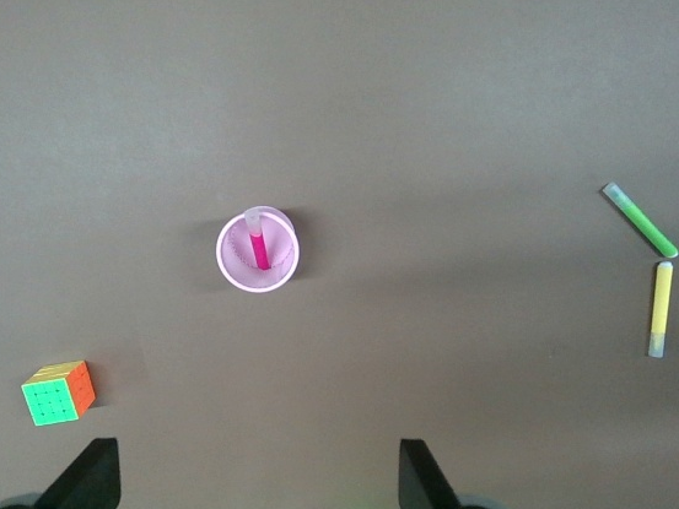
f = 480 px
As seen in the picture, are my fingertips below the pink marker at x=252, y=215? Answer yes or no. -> Yes
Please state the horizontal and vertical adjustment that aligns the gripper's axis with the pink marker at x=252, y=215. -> 1.2 in left; 4.3 in up
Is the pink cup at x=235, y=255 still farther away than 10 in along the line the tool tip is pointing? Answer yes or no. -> yes
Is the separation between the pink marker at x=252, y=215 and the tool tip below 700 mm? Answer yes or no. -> yes
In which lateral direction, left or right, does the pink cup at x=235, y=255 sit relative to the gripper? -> Left!
